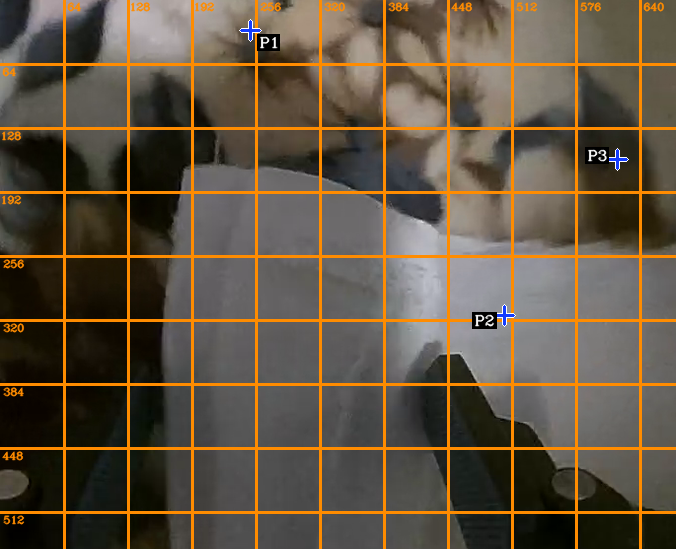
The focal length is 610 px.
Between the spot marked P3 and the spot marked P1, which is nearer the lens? the spot marked P1
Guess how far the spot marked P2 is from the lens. about 182 mm
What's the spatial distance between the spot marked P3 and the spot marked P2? about 88 mm
